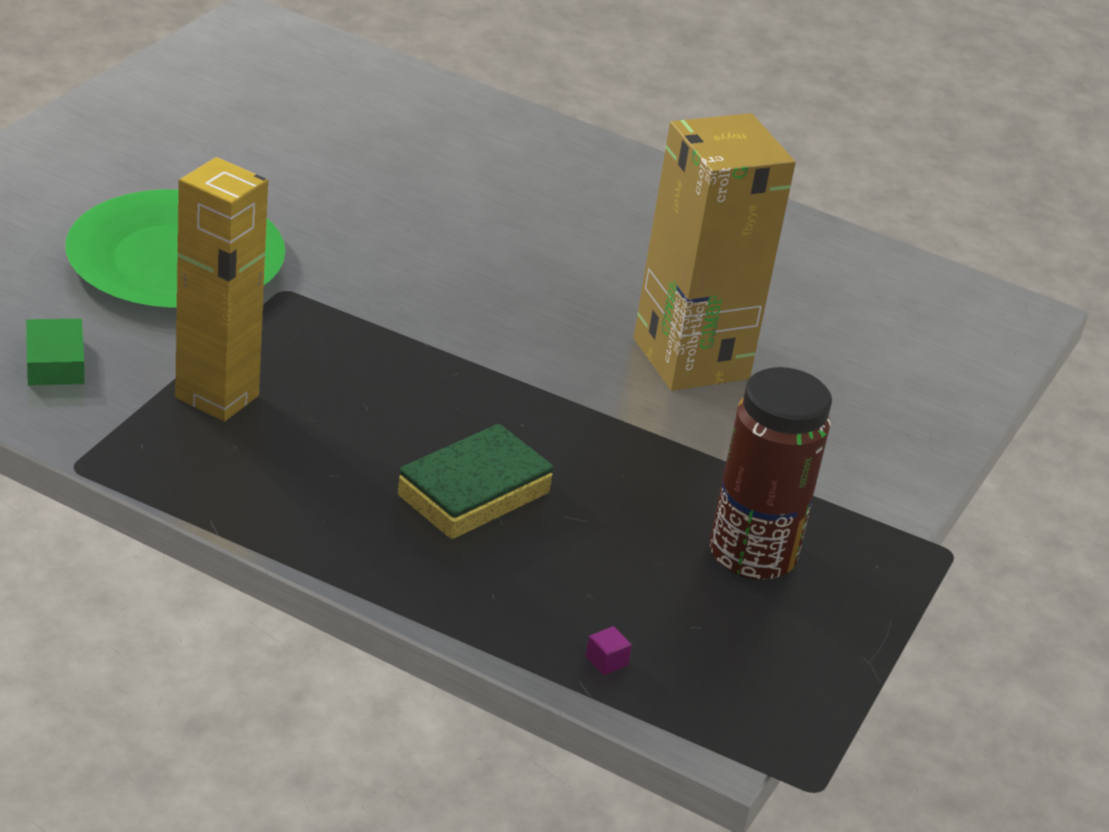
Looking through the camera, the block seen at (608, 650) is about one hundred thirty-five centimetres away.
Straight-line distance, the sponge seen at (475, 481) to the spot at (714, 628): nineteen centimetres.
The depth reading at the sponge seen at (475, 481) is one hundred forty-six centimetres.
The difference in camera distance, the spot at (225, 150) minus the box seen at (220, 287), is thirty-six centimetres.
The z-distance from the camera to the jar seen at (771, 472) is one hundred thirty-nine centimetres.
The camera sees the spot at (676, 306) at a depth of one hundred fifty-nine centimetres.
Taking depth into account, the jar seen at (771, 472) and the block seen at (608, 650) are sixteen centimetres apart.
